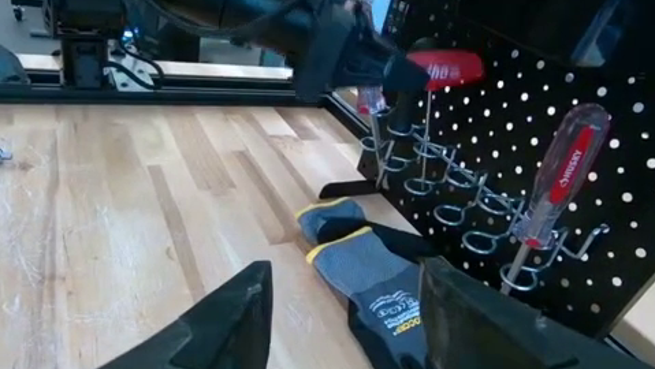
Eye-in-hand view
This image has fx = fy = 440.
> How far into the scene is point (23, 4), counting from the camera? Roughly is fine.
Roughly 3011 mm.
> Need to know the nearer one: point (531, 227) or point (378, 320).
Point (531, 227) is closer to the camera.
> Tell me the distance from the viewpoint to point (559, 268). Roughly is fine.
Point (559, 268) sits about 334 mm away.
